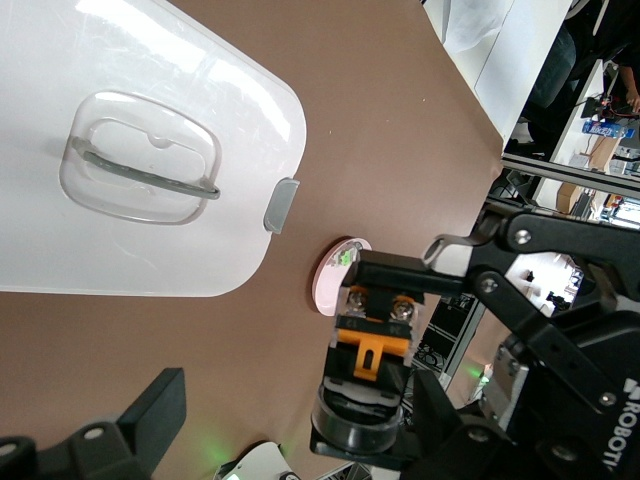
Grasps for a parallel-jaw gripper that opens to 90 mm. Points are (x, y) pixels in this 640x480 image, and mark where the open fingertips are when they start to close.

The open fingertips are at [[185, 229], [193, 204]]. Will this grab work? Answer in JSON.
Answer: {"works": false, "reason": "misses"}

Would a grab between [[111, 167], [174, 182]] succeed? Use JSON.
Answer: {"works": false, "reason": "too_narrow"}

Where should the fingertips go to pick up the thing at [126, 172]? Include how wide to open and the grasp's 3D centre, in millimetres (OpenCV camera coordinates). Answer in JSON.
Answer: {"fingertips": [[144, 193], [154, 159]], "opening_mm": 29, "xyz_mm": [-140, -54, 310]}

